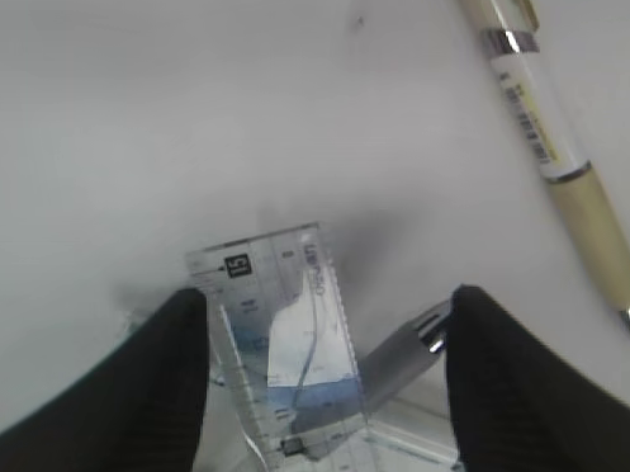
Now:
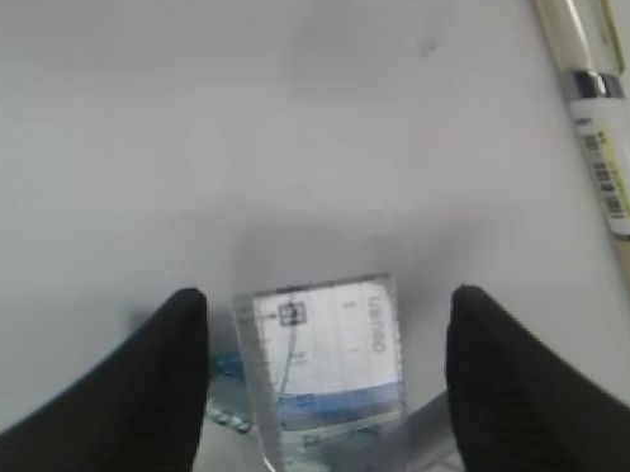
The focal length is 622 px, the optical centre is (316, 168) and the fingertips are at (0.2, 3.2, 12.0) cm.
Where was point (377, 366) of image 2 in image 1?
[319, 307]
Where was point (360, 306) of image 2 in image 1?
[297, 254]
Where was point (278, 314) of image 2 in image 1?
[225, 266]
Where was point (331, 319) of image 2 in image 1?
[273, 267]
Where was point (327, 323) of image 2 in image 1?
[270, 271]
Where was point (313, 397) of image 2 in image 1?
[267, 341]
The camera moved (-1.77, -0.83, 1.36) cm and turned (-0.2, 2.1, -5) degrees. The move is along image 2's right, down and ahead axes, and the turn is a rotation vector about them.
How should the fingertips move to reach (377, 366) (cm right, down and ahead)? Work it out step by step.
Same point in image 1: (319, 307)
Lens distortion: small
With the camera's turn undone = (319, 307) rotated by (0.2, -2.1, 5) degrees = (284, 304)
Parallax in x = 284 − 377 = -93 px
Pixels from centre = 284 − 316 = -32 px
Depth = (focal length × move right − pixels from centre × move ahead) ÷ parallax = (622 × (-1.77) − (-32) × 1.36) ÷ (-93) = (-1100.94 − (-43.52)) ÷ (-93) = -1057.42 ÷ (-93) = 11.4 cm
Right of the camera = (x − centre x) × depth ÷ focal length = (377 − 316) × 11.4 ÷ 622 = 1.1 cm
Down from the camera = (y − centre y) × depth ÷ focal length = (366 − 168) × 11.4 ÷ 622 = 3.6 cm
Offset = (right, down, depth) − fingertips = (1.1, 3.6, 11.4) − (0.2, 3.2, 12.0) = (0.9, 0.4, -0.6) cm
Between the fingers? yes
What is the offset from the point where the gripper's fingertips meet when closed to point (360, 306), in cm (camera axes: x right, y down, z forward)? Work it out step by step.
Same point in image 1: (297, 254)
Lens distortion: small
With the camera's turn undone = (297, 254) rotated by (0.2, -2.1, 5) degrees = (267, 249)
Parallax in x = 267 − 360 = -93 px
Pixels from centre = 267 − 316 = -49 px
Depth = (focal length × move right − pixels from centre × move ahead) ÷ parallax = (622 × (-1.77) − (-49) × 1.36) ÷ (-93) = (-1100.94 − (-66.64)) ÷ (-93) = -1034.3 ÷ (-93) = 11.1 cm
Right of the camera = (x − centre x) × depth ÷ focal length = (360 − 316) × 11.1 ÷ 622 = 0.8 cm
Down from the camera = (y − centre y) × depth ÷ focal length = (306 − 168) × 11.1 ÷ 622 = 2.5 cm
Offset = (right, down, depth) − fingertips = (0.8, 2.5, 11.1) − (0.2, 3.2, 12.0) = (0.6, -0.7, -0.9) cm
Between the fingers? maybe
